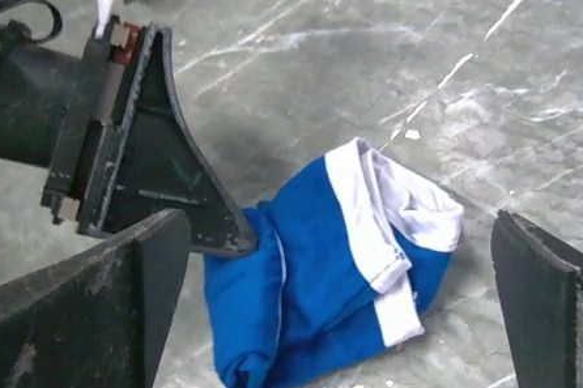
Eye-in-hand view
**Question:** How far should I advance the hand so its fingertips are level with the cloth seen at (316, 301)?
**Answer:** 1.6 in.

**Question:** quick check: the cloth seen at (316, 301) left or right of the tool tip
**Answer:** Left.

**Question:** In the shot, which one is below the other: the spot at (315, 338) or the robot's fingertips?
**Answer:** The spot at (315, 338).

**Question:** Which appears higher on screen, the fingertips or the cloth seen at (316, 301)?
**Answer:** The fingertips.

